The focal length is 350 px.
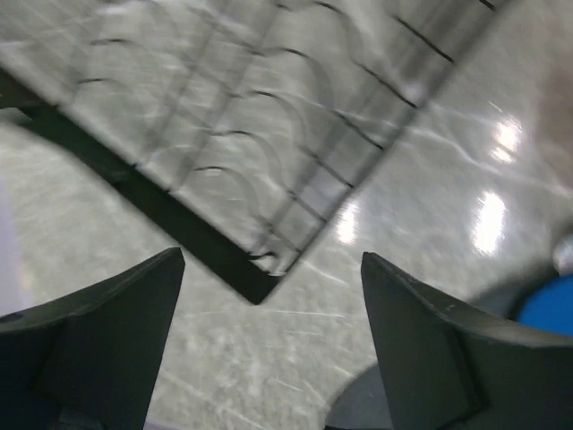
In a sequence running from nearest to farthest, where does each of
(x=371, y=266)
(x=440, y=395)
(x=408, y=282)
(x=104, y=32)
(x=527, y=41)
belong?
(x=440, y=395) < (x=408, y=282) < (x=371, y=266) < (x=527, y=41) < (x=104, y=32)

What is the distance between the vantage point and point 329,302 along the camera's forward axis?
0.330 meters

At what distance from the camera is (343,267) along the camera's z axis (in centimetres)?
31.5

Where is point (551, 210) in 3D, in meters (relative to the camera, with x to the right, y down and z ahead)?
(0.198, -0.005, 0.257)

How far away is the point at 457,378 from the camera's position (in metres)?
0.064

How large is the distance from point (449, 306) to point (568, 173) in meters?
0.232

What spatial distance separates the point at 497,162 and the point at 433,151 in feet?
0.149

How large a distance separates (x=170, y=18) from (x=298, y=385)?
0.370 meters

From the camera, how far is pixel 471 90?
24.8 centimetres

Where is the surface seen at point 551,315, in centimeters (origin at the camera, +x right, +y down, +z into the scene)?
(20.1, 7.4, 26.1)

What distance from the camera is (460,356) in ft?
0.208

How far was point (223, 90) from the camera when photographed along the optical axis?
296 mm

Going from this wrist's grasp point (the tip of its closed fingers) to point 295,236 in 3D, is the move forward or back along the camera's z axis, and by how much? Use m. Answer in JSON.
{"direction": "forward", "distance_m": 0.169}

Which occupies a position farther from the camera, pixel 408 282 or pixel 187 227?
pixel 187 227

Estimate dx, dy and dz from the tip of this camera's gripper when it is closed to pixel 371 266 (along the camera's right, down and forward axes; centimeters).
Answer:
(3.8, 0.1, -1.8)

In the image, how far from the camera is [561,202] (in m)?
0.254

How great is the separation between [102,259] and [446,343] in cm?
39.9

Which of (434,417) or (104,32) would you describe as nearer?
(434,417)

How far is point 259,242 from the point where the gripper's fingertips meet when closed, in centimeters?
18.2

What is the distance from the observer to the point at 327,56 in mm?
267

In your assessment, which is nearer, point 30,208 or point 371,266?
point 371,266

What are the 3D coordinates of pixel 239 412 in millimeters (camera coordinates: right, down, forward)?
(-53, 228, 406)

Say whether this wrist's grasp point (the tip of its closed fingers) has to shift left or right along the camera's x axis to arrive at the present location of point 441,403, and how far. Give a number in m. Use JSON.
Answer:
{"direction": "right", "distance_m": 0.038}

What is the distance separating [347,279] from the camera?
0.318 m

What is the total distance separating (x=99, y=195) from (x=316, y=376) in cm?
29.3

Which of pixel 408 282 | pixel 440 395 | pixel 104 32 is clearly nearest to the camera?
pixel 440 395

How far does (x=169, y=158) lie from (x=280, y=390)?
0.269m
